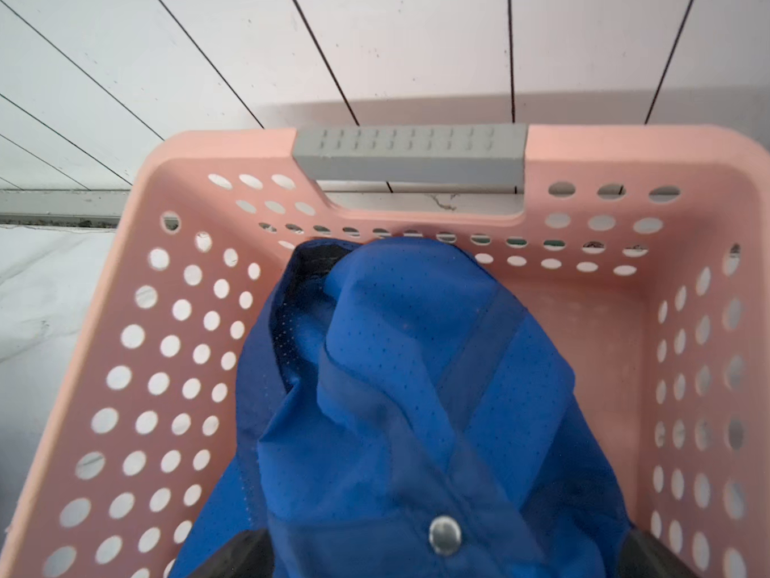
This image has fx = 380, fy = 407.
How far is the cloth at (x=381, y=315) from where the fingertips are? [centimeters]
6.5 centimeters

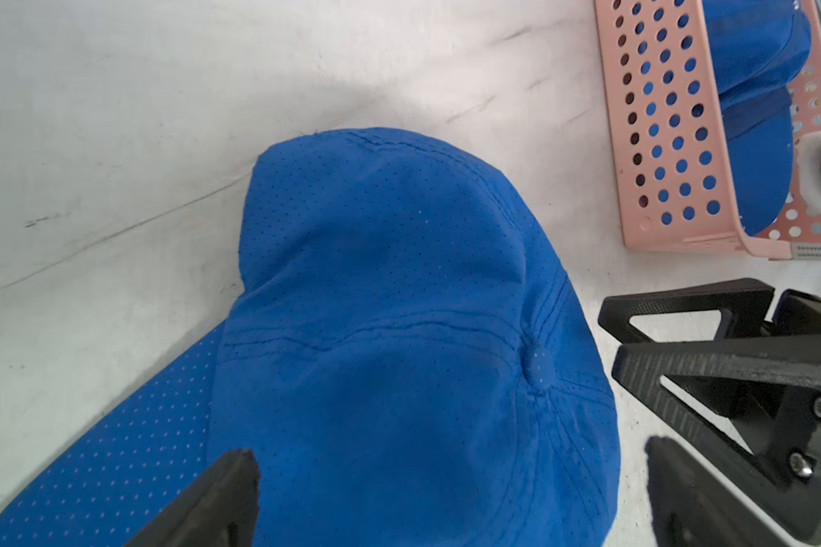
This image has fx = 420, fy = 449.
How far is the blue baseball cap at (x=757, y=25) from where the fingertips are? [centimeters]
37.4 centimeters

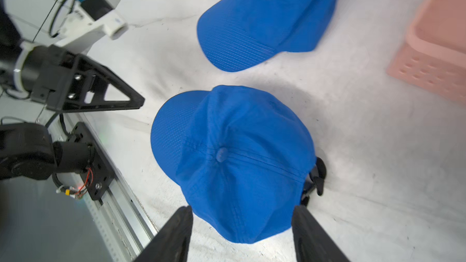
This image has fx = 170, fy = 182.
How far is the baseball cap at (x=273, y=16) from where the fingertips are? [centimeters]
24.6 centimeters

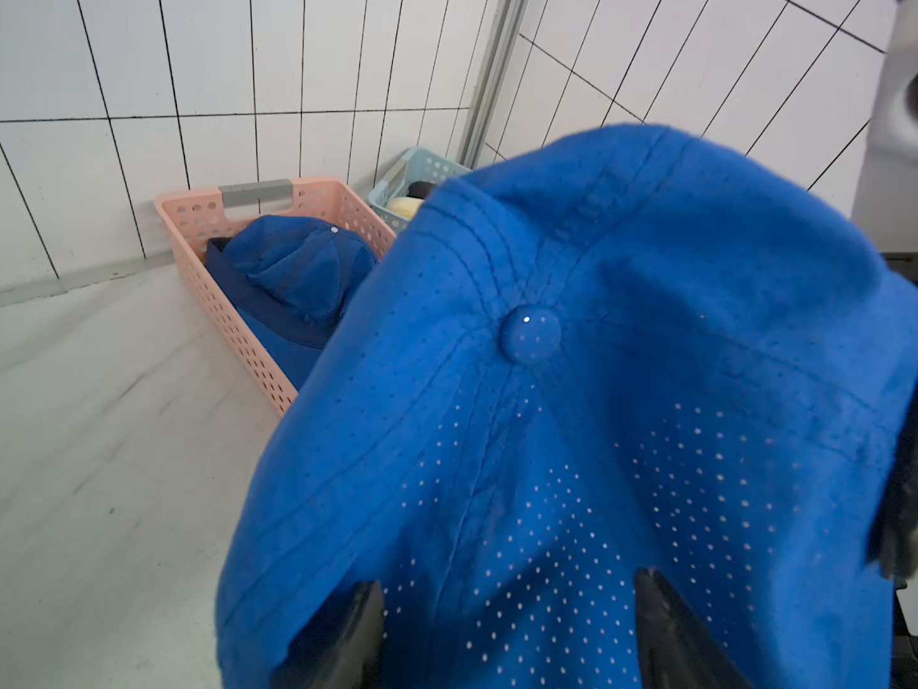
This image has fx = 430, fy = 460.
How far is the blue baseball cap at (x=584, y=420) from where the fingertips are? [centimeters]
4.4 centimeters

